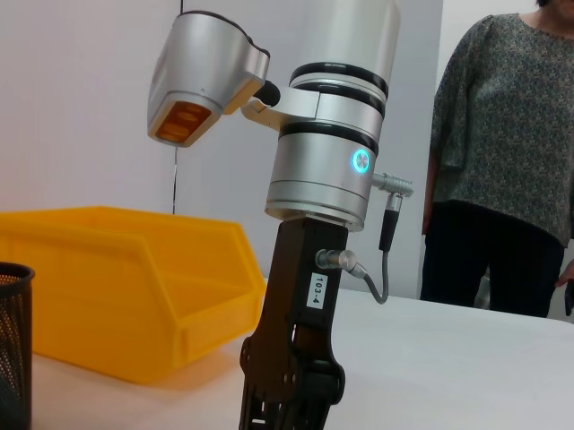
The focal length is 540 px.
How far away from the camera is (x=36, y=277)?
0.467m

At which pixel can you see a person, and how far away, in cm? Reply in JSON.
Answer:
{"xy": [502, 161], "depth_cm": 115.3}

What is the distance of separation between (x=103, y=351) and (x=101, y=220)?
18.3 centimetres

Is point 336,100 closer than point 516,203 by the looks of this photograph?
Yes

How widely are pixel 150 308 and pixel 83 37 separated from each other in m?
0.418

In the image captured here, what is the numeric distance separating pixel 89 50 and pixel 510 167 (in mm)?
860

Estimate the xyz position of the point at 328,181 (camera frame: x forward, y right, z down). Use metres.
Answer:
(0.285, 0.025, -0.019)

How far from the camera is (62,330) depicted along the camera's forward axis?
0.463 meters

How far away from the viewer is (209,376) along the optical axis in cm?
46.4

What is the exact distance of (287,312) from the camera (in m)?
0.285

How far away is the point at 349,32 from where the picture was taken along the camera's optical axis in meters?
0.295

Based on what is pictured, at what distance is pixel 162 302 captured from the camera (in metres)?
0.401

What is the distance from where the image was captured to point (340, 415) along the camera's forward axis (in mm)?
407

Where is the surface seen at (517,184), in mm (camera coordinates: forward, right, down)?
(1149, 492, -70)

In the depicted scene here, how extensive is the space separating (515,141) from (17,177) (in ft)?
3.116

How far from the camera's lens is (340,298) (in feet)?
2.446

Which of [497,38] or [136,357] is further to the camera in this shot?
[497,38]

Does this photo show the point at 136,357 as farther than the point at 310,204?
Yes
